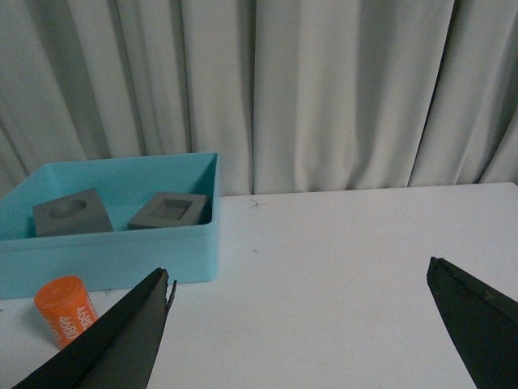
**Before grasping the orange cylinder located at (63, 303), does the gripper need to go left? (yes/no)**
yes

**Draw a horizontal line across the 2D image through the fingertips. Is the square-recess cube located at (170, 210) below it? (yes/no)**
No.

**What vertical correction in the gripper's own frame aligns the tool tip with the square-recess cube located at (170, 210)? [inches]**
Move 7.4 inches down.

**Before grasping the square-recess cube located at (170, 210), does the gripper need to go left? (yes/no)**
yes

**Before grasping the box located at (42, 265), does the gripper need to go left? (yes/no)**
yes

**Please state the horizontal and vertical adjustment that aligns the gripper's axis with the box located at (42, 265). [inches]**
The gripper should go 11.2 inches left and 8.2 inches down.

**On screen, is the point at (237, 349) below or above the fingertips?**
The point at (237, 349) appears below the fingertips in the image.

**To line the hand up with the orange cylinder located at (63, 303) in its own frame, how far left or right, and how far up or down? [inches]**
Shift 8.2 inches left and 7.3 inches down.

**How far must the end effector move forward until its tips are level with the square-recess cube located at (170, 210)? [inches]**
13.2 inches.

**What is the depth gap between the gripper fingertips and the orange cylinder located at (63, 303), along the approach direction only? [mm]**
151 millimeters ahead.

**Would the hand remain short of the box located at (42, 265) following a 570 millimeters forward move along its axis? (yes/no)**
no

